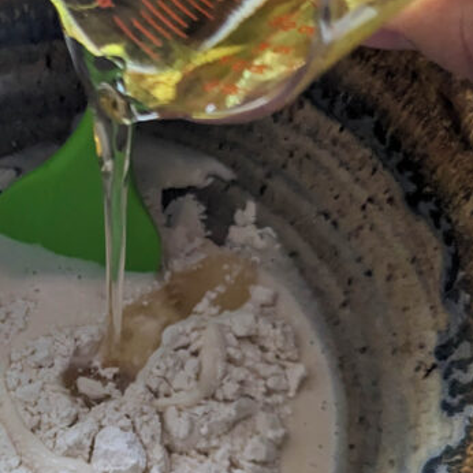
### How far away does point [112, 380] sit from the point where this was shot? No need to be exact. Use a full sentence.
The distance from the camera to point [112, 380] is 429 mm.

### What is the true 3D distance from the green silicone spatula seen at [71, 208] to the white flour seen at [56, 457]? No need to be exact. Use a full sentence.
Taking depth into account, the green silicone spatula seen at [71, 208] and the white flour seen at [56, 457] are 75 mm apart.

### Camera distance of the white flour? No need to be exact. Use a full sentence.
The depth of the white flour is 415 mm.

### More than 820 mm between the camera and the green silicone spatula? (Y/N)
N

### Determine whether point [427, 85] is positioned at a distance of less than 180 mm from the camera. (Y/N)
N

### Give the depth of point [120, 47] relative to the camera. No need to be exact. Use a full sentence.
The camera is separated from point [120, 47] by 369 mm.

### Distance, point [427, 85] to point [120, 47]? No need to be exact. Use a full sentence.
The segment joining point [427, 85] and point [120, 47] has a length of 83 mm.

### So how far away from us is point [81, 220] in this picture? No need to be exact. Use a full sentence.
Point [81, 220] is at a depth of 442 mm.

